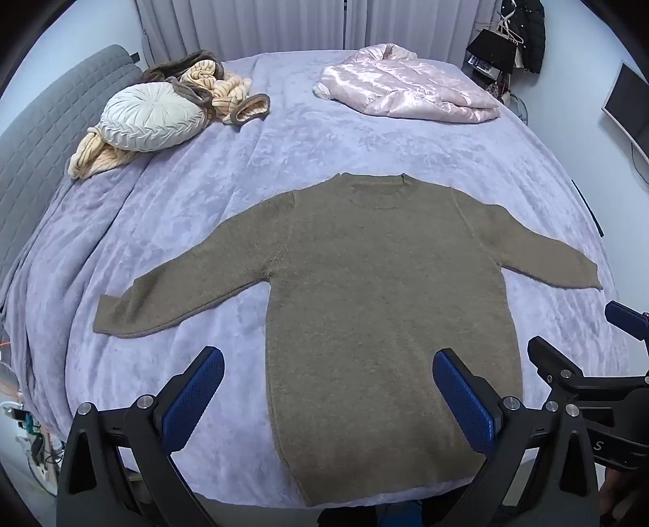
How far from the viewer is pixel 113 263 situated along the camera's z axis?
0.411 meters

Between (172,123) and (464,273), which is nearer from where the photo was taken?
(464,273)

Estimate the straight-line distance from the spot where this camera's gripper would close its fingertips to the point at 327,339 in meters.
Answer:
0.224

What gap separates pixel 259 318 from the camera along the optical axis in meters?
0.364

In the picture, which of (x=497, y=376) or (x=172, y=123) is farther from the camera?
(x=172, y=123)

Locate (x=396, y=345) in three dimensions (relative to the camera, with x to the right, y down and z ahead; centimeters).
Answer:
(9.9, 9.8, 33.9)

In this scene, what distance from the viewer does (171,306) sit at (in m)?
0.366

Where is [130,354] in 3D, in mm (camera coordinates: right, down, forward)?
(-354, 139, 330)

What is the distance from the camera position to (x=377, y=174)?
0.492 m

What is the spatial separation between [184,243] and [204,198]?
11.8cm

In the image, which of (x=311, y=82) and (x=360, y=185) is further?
(x=311, y=82)

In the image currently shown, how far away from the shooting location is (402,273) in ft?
1.295

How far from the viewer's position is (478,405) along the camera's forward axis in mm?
66

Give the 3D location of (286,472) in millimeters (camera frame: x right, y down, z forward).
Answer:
(-57, 268, 263)

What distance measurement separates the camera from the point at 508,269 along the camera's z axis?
396 millimetres

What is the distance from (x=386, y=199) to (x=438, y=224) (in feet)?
0.371

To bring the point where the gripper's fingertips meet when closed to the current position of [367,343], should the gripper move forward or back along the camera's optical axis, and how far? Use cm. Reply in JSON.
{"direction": "forward", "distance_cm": 21.2}

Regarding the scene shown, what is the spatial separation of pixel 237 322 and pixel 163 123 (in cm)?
58.9

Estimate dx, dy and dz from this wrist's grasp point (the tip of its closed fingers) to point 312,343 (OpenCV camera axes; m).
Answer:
(-0.021, 0.059, 0.215)

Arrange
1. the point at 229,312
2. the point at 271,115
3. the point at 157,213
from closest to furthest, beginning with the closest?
the point at 229,312
the point at 157,213
the point at 271,115

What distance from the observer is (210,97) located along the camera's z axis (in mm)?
560

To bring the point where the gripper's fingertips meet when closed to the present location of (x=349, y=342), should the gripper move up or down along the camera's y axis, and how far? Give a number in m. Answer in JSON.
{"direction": "down", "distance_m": 0.058}

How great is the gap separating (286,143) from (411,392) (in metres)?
0.589

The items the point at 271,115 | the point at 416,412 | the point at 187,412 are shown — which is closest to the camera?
the point at 187,412

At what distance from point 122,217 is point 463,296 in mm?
800

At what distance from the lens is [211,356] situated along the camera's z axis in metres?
0.099

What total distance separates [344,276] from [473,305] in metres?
0.223
